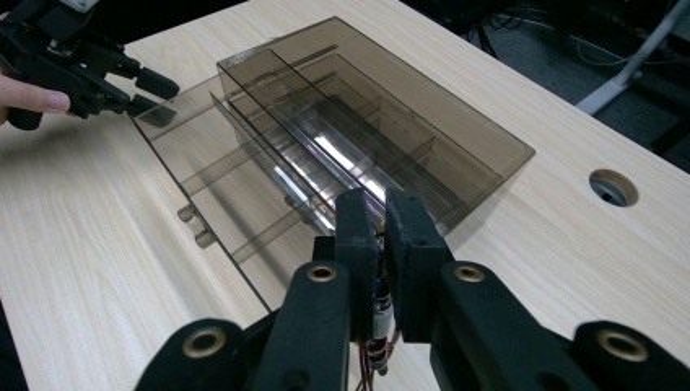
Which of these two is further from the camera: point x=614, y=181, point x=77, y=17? point x=614, y=181
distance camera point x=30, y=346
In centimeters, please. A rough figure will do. 27
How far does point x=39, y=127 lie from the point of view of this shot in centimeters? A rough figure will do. 39
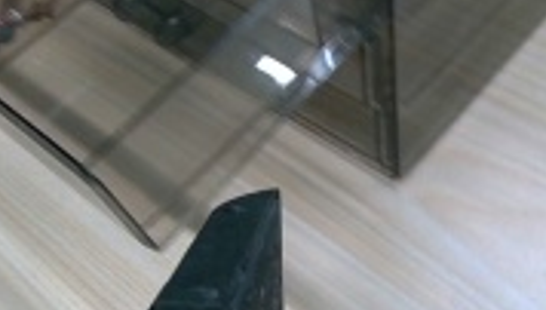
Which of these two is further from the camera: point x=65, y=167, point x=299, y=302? point x=299, y=302
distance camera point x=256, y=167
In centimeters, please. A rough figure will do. 24
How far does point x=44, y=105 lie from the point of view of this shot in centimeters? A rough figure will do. 28
